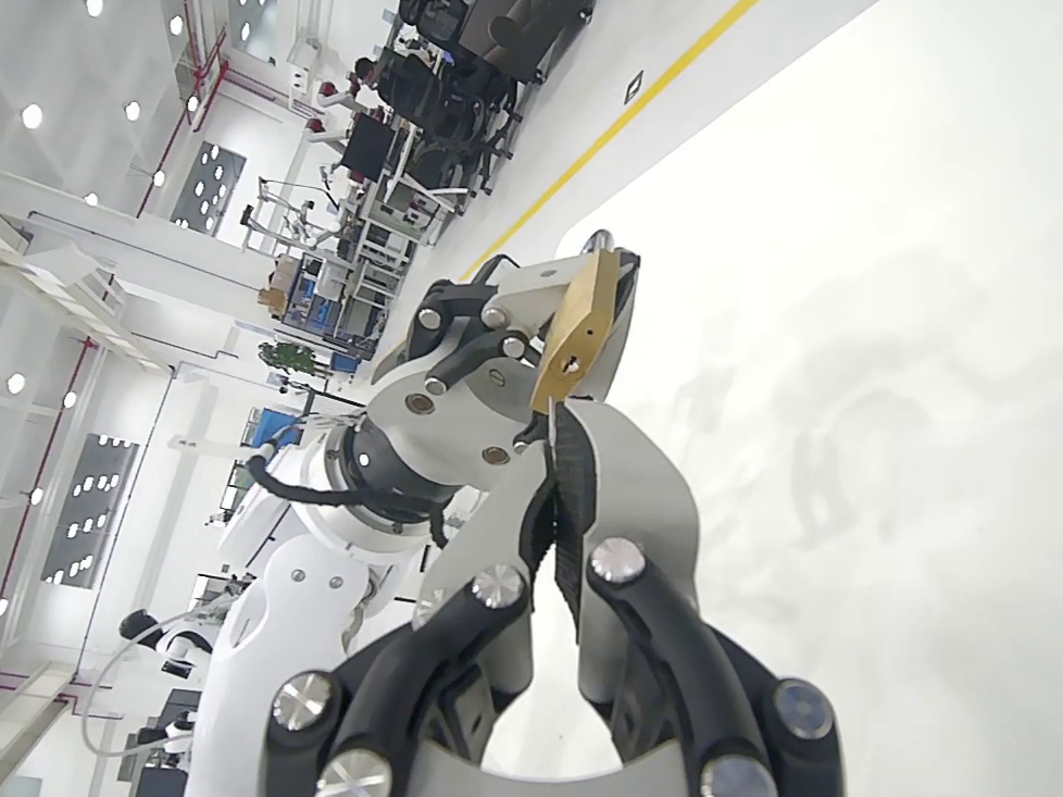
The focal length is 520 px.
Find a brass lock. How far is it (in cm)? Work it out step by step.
Position in the image: (578, 328)
Endpoints: (550, 408), (609, 250)
Size in pixels = sqrt((609 - 550)^2 + (408 - 250)^2) = 169 px
True size: about 5.5 cm
Depth = focal length * true size / size in pixels = 520 * 5.5 / 169 = 16.9 cm
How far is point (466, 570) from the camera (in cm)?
9.0
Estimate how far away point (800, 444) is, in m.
0.294
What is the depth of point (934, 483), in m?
0.228
